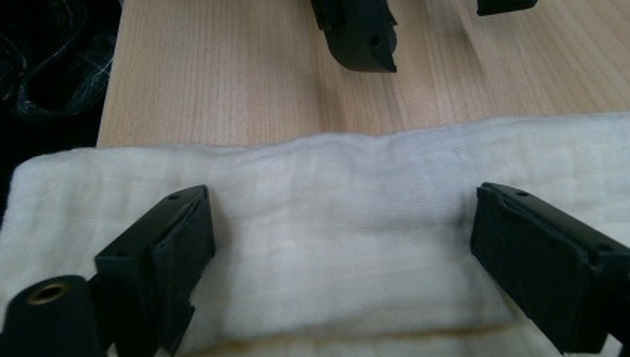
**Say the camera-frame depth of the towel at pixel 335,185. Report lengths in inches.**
3.5

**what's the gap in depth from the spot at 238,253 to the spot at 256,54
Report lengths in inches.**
2.0

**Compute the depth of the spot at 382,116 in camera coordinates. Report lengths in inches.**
4.8

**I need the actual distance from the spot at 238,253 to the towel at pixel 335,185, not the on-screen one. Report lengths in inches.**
1.2

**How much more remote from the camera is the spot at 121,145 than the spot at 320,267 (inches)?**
1.4

